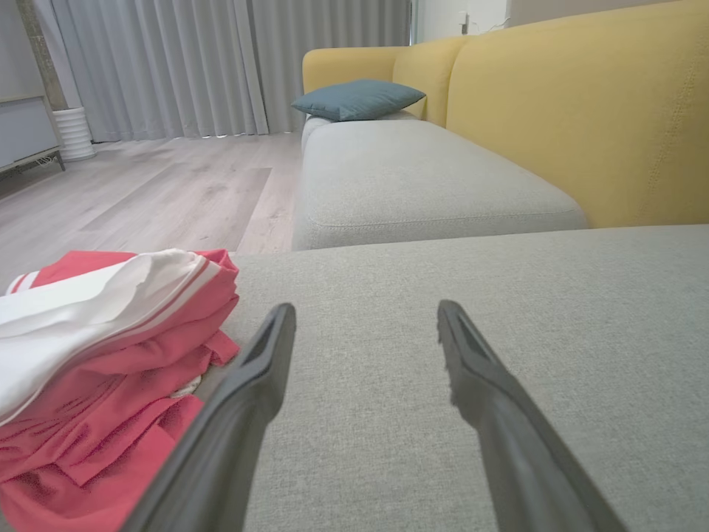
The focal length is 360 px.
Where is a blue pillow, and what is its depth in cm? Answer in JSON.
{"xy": [365, 98], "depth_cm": 160.9}
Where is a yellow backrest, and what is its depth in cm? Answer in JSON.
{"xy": [648, 102], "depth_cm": 58.0}
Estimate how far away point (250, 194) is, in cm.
188.2
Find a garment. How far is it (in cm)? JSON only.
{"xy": [77, 453], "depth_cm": 19.4}
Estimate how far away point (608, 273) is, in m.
0.37
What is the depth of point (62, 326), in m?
0.19
